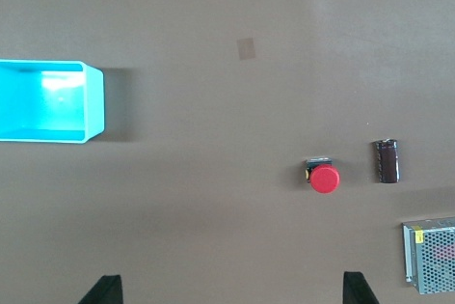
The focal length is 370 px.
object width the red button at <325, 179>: 0.04m
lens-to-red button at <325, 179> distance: 0.49m
